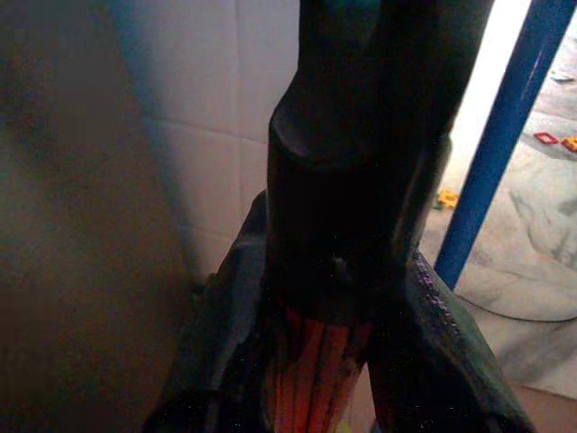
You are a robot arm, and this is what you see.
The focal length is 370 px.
Input: Estimate the distance between the camera and the spot at pixel <326, 306>. Use cm. Tell me briefly.
Output: 6.4 cm or so.
Input: Depth of the spot at pixel <368, 290> from the viewer (cm)? Answer in a sentence.
Output: The camera is 6.3 cm from the spot at pixel <368, 290>.
Input: Please report the distance between the lens and the spot at pixel <368, 292>. Use cm. Tell me briefly.
Output: Approximately 6.3 cm.
Input: So how far away from us is the spot at pixel <148, 34> in this picture (cm)? Answer in a sentence.
Output: It's roughly 39.8 cm from the lens.
Input: Tell me which of the spot at pixel <380, 332> and the spot at pixel <551, 234> is more distant from the lens. Tell me briefly.
Output: Looks like the spot at pixel <551, 234>.
Input: I'd like to know the distance between the spot at pixel <159, 33> and the spot at pixel <148, 34>. Use cm. Tell me briefly.
Output: ~1.3 cm
Input: Work out how far the spot at pixel <159, 33> is from the camera's viewpoint. Use cm. Answer in a sentence.
Output: It's roughly 39.6 cm from the lens.
Input: How distant is the spot at pixel <551, 234> from the spot at pixel <380, 332> (cm)? Tell me briefly.
Output: ~117.2 cm
